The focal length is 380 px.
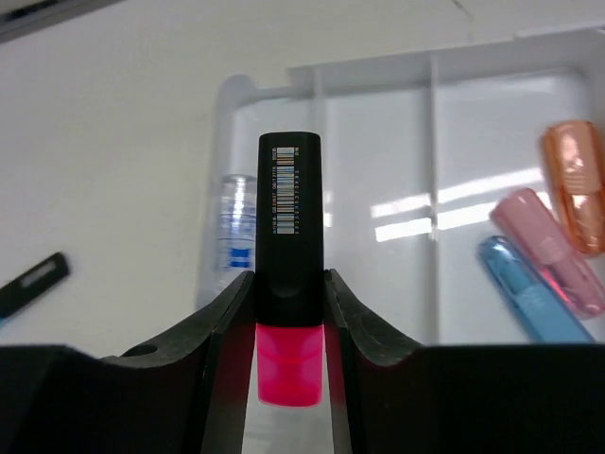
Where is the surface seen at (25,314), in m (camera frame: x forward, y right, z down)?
(0.333, -0.251, 0.076)

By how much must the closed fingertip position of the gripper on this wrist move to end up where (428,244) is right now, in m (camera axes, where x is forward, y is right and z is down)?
(0.106, 0.090, -0.009)

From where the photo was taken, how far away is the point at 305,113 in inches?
11.74

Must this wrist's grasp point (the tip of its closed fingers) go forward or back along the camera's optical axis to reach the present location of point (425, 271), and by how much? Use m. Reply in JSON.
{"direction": "forward", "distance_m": 0.103}

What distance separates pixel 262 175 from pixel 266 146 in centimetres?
1.1

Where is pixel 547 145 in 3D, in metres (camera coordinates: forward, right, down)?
(0.240, 0.158, -0.055)

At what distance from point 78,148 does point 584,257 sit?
0.422m

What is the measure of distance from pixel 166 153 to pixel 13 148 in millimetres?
186

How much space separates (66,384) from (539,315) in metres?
0.249

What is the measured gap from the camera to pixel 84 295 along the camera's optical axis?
1.053 ft

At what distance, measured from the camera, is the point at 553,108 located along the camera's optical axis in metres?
0.250

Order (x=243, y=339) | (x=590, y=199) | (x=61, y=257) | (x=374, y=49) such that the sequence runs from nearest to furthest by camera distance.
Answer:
(x=243, y=339), (x=590, y=199), (x=374, y=49), (x=61, y=257)

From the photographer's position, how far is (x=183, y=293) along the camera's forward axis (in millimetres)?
297

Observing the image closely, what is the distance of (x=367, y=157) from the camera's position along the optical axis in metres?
0.278

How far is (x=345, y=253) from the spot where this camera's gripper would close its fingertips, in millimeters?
124

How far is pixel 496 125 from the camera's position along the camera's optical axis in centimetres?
25.8

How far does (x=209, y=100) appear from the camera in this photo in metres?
0.328

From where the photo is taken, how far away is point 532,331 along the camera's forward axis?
22.3cm

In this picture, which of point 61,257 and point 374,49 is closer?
point 374,49

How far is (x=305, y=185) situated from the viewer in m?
0.140

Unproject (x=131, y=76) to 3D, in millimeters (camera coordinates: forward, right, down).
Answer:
(358, -167, -149)

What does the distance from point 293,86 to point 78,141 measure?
8.72 inches

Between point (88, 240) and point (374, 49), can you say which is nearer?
point (374, 49)

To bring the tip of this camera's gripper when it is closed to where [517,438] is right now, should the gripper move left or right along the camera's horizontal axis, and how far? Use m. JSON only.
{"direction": "right", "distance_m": 0.022}

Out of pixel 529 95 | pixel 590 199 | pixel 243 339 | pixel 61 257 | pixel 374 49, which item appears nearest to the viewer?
pixel 243 339

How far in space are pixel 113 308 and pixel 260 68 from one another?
239mm

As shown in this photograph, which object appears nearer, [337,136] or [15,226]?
[337,136]
